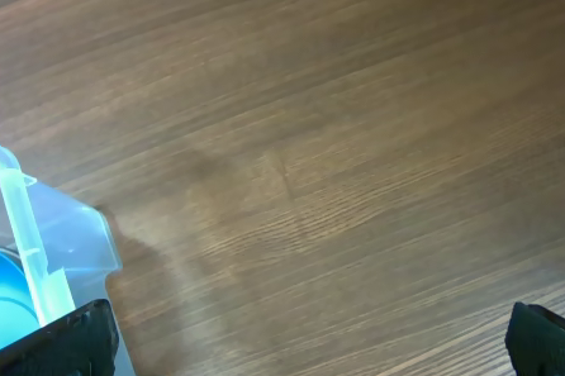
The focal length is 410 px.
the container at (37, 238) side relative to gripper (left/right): left
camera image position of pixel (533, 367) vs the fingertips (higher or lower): lower
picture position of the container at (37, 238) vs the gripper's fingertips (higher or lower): higher
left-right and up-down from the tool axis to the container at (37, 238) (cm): left by 18, down by 7
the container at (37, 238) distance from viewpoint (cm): 25
